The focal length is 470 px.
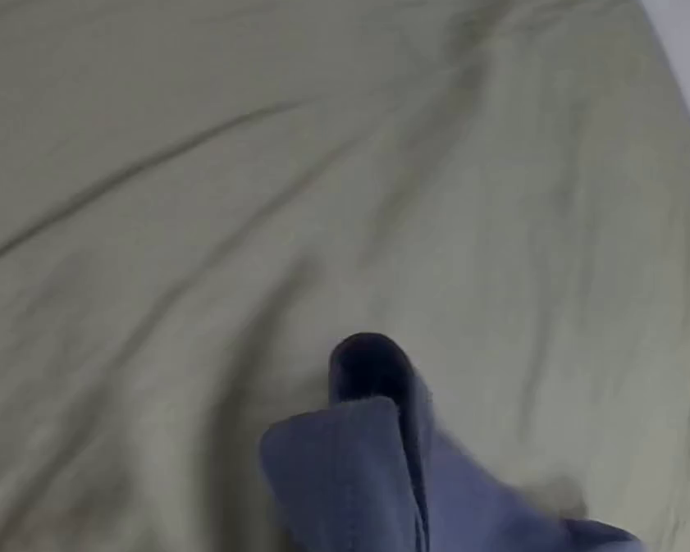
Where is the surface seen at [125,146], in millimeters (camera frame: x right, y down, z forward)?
(-62, -40, 124)

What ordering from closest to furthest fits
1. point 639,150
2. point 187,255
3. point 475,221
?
point 187,255, point 475,221, point 639,150

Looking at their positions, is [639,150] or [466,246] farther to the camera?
[639,150]

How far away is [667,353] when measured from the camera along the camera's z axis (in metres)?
0.387

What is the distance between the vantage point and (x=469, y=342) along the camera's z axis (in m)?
0.193

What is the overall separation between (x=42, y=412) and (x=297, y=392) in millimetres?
74

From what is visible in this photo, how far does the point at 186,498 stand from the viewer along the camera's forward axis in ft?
0.371

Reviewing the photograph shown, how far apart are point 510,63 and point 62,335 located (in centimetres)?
26.4

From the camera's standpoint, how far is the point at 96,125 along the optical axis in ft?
0.394

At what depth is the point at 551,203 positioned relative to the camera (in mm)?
257

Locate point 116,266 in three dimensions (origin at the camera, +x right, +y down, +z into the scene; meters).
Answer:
(-0.061, -0.005, 0.118)

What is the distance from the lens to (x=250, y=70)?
0.152 m

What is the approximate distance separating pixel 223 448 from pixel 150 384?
28 mm

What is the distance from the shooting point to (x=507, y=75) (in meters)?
0.249

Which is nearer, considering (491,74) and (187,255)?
(187,255)

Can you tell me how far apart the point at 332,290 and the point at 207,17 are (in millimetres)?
106

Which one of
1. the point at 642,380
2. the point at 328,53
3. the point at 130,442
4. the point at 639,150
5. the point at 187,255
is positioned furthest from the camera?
the point at 639,150

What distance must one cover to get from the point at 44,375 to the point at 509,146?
0.746ft

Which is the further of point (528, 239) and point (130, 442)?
point (528, 239)

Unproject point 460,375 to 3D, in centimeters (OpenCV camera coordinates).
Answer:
(4.8, 4.0, 18.6)

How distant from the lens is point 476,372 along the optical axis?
0.192 metres

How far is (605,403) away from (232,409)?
0.846ft

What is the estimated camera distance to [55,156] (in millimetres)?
112
